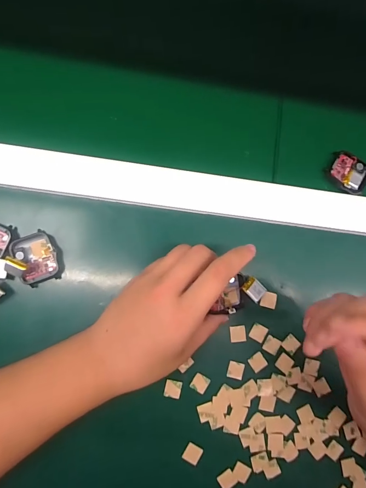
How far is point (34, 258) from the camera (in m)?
0.287
